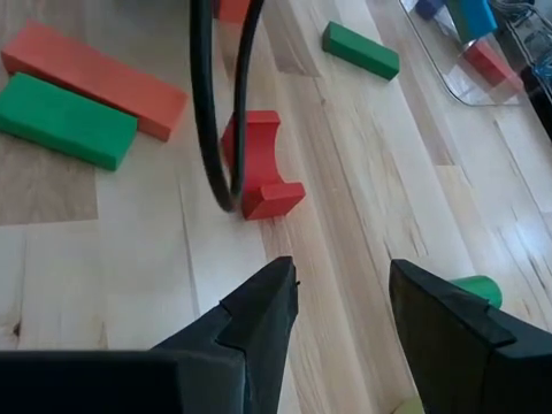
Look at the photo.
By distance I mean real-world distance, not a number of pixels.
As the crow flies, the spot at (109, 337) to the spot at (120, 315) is 1.0 cm.
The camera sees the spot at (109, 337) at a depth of 17.9 cm.
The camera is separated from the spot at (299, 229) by 24.2 cm.
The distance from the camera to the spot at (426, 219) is 28.8 cm.
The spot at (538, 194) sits 36.7 cm from the camera.
